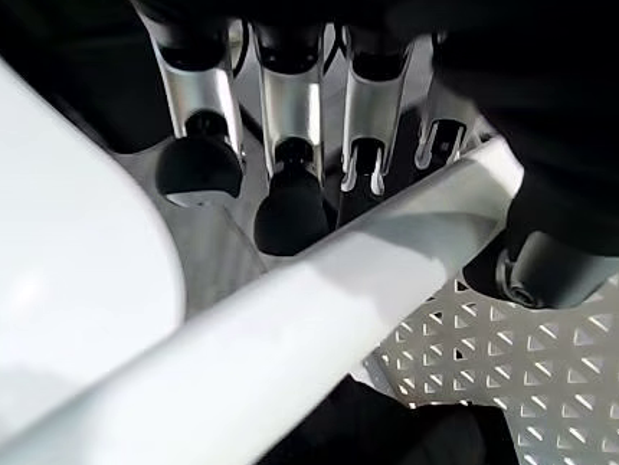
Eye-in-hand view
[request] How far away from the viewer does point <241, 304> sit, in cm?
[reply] 7.7 cm
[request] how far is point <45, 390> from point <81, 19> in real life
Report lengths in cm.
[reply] 39.0 cm
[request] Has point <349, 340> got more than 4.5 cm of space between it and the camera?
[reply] yes
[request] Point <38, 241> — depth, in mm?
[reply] 441 mm
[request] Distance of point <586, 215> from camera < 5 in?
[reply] yes
